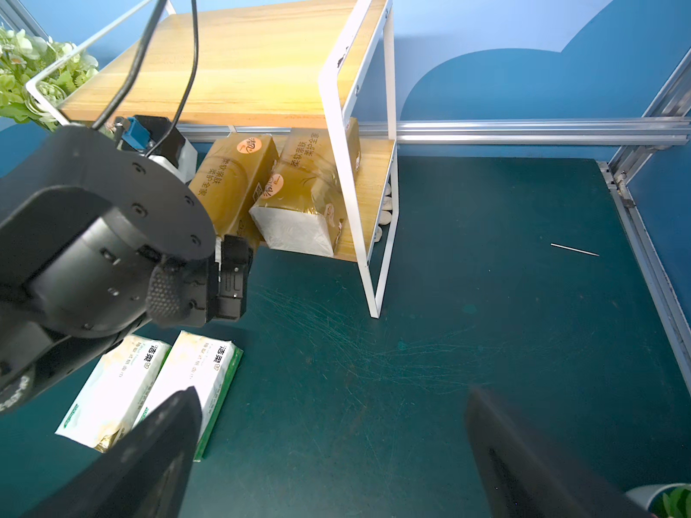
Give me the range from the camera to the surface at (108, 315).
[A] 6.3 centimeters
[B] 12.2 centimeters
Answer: B
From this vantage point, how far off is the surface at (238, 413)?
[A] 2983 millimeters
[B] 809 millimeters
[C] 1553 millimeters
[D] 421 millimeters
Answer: D
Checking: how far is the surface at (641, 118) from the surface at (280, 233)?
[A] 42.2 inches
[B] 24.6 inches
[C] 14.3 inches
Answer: B
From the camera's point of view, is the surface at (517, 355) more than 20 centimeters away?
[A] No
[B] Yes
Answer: B
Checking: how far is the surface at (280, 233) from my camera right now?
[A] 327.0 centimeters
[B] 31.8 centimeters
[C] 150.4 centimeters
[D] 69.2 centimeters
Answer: B
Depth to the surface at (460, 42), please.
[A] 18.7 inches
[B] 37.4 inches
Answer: A
